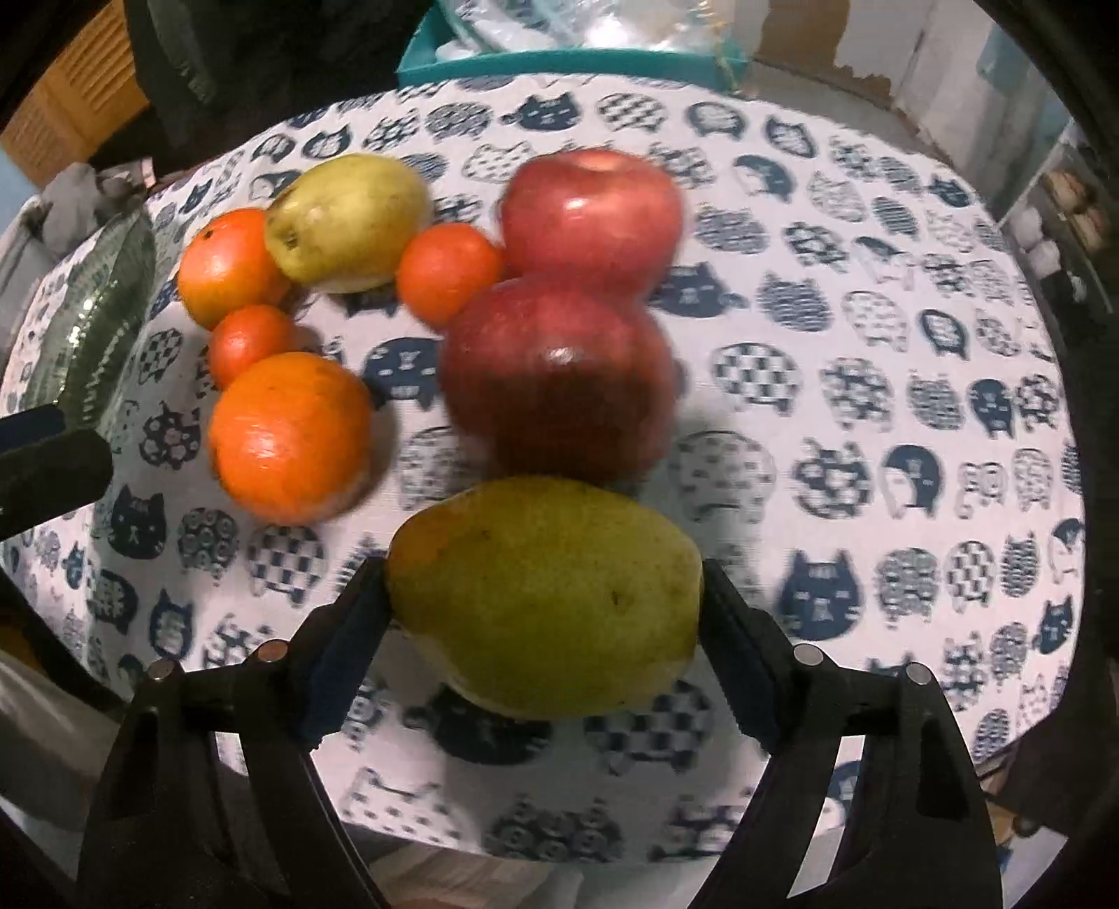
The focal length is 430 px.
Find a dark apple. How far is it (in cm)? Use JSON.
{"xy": [560, 378], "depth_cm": 10.5}
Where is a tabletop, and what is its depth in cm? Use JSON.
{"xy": [875, 364], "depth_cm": 15.9}
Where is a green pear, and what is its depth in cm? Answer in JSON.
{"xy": [546, 595], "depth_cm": 8.4}
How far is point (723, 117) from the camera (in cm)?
19.0
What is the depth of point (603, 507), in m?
0.097
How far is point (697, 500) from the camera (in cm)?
15.0
